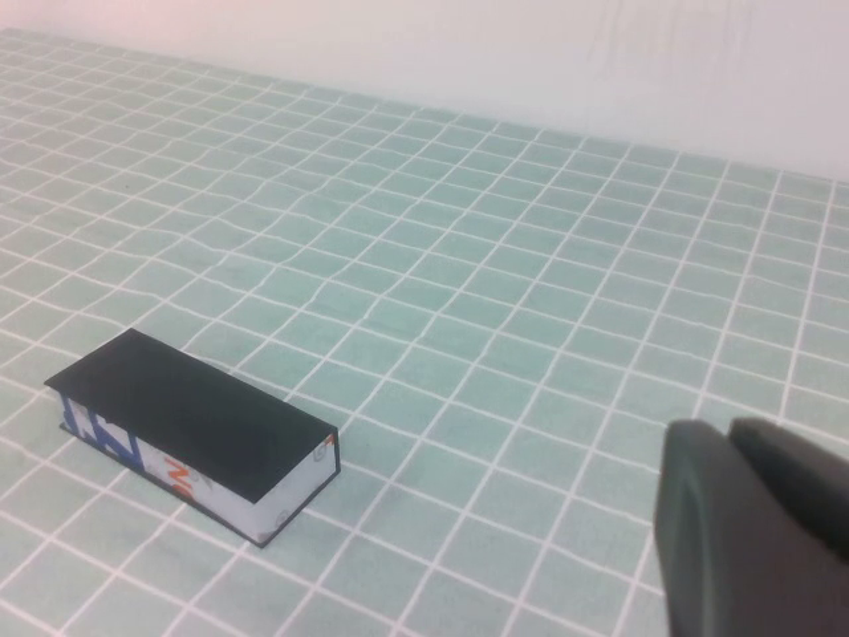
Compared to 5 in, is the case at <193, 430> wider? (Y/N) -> N
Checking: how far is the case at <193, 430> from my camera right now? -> About 45.4 cm.
